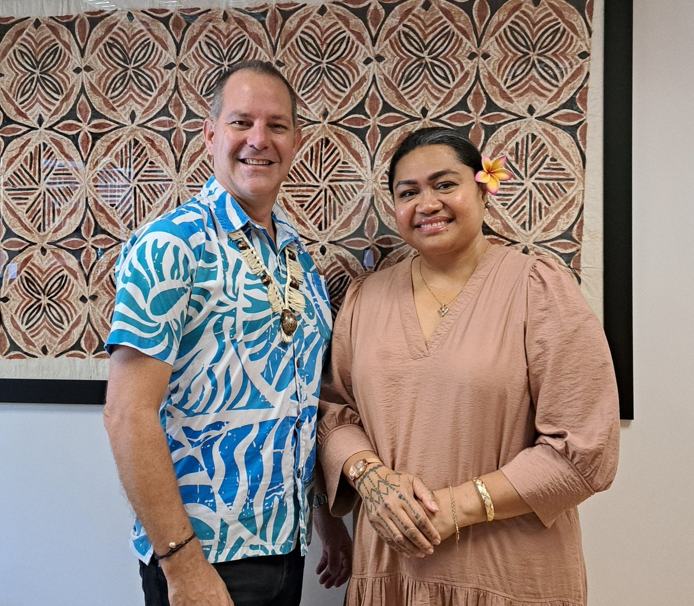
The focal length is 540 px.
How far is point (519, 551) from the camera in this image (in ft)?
3.64

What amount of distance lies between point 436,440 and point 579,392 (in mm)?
302

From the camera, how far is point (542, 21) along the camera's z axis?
147 cm

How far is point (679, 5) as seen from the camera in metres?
1.44

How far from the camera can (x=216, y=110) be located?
122 cm

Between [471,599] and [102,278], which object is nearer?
[471,599]

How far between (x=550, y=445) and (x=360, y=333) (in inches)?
18.7

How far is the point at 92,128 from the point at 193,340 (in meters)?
0.95

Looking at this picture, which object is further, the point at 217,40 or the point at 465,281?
the point at 217,40

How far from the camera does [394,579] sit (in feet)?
3.89

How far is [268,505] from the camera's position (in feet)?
3.62

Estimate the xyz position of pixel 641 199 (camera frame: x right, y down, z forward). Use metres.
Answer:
(0.80, -0.28, 1.46)

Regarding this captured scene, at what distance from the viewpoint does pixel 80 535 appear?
168 centimetres

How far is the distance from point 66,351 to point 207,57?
0.98 meters

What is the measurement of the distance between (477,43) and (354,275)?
73cm

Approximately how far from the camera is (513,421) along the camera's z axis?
1123mm

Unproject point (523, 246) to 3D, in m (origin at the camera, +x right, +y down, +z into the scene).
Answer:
(0.49, -0.16, 1.49)

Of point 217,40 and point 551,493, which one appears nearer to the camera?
point 551,493

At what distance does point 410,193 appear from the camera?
1243mm

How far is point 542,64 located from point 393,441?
109 cm

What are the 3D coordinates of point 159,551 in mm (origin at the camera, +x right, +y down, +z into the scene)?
(-339, 449, 976)
